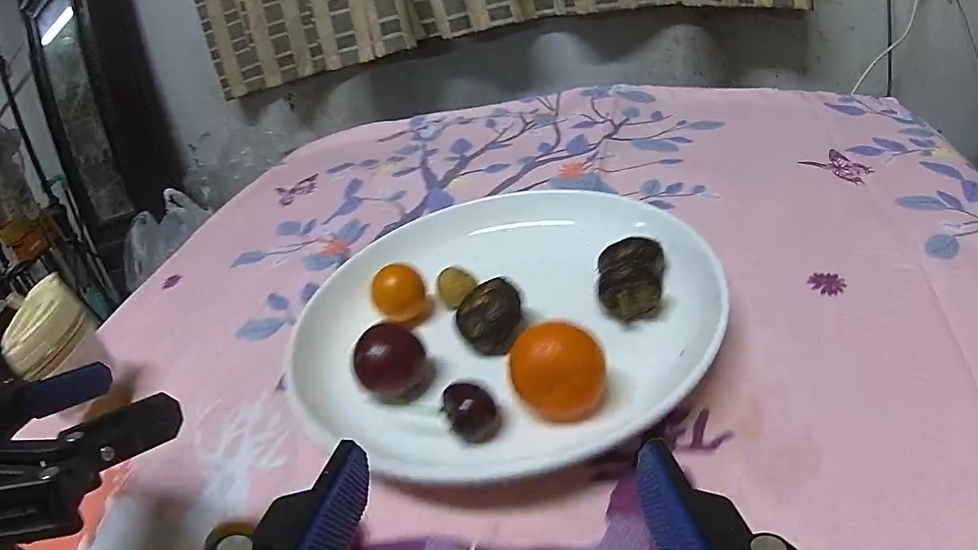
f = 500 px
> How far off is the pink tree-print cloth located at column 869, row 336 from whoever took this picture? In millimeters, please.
Looks like 226 mm.
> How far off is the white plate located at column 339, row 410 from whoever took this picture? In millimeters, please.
Looks like 263 mm.
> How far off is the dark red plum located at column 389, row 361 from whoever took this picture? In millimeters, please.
Looks like 251 mm.
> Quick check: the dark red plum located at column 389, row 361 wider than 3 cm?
Yes.
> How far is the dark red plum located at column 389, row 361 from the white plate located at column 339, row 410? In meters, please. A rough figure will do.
Roughly 0.04 m.
